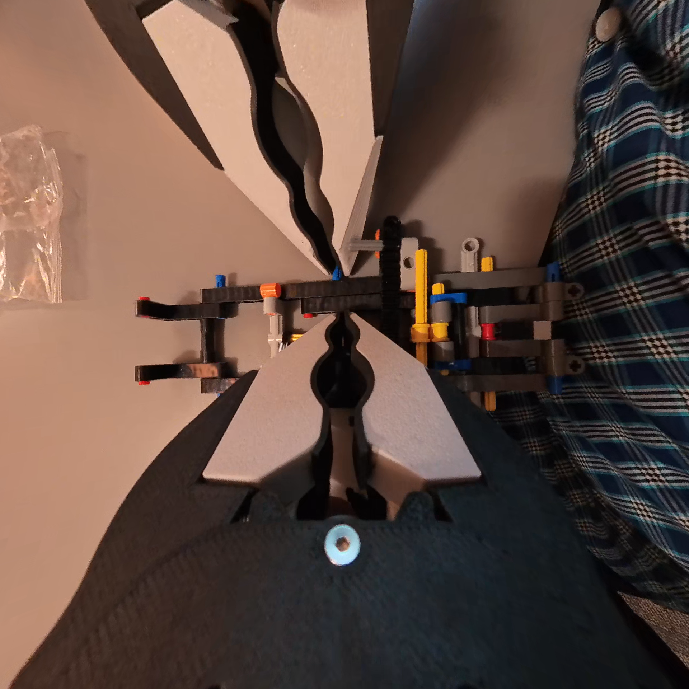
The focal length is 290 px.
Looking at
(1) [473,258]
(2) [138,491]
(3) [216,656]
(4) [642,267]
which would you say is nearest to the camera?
(3) [216,656]

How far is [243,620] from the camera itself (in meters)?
0.041

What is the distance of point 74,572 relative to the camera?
6.57 inches

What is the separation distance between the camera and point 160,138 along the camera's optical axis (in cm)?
17.4

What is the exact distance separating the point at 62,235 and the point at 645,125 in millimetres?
288

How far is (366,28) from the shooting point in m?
0.077

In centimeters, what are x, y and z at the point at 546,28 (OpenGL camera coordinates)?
(10.1, 15.8, -14.4)

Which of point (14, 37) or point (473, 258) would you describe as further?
point (14, 37)

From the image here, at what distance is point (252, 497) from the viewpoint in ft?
0.200

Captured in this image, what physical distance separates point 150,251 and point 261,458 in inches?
6.41

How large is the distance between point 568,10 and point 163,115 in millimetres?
224

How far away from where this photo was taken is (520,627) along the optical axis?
0.041 meters

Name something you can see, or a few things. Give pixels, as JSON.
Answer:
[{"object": "crumpled clear plastic bag", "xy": [29, 216]}, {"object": "black long beam", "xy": [328, 305]}]

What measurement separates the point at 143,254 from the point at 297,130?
0.372ft

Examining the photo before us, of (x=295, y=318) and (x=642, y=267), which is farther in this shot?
(x=295, y=318)

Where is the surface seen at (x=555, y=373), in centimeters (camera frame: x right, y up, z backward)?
(8.7, -1.2, -12.0)

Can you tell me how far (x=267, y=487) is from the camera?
0.207 ft

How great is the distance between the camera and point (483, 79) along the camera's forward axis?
14.8cm
